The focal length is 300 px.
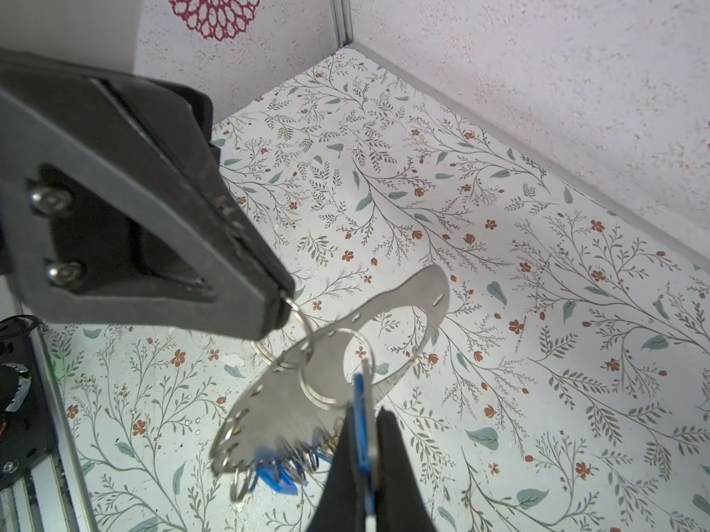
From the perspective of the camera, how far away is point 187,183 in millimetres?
80

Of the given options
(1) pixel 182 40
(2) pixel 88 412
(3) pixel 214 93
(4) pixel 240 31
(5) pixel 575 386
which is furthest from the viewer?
(3) pixel 214 93

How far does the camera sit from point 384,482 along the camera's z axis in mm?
67

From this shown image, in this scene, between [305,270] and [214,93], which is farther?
[214,93]

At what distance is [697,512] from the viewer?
26.6 cm

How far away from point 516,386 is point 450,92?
0.51 meters

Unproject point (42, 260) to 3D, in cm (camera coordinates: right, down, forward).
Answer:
(-8.5, -0.2, 8.7)

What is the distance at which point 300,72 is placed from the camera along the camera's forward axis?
707 mm

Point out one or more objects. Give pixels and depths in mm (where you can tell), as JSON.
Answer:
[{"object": "larger ring", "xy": [319, 401]}, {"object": "blue tag", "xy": [359, 401], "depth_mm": 85}, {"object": "small split ring", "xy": [310, 335]}]

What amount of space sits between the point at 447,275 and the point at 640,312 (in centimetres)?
23.4

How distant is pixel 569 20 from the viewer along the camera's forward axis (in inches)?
14.19

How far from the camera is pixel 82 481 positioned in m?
0.35

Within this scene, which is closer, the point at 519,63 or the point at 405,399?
the point at 405,399

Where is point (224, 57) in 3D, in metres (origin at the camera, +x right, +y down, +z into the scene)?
(-0.255, -0.385, 0.593)

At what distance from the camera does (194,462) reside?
34.3 cm

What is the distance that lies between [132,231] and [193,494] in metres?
0.34

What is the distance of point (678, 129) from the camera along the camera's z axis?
338 mm

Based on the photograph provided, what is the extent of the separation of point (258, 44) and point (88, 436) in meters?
0.67
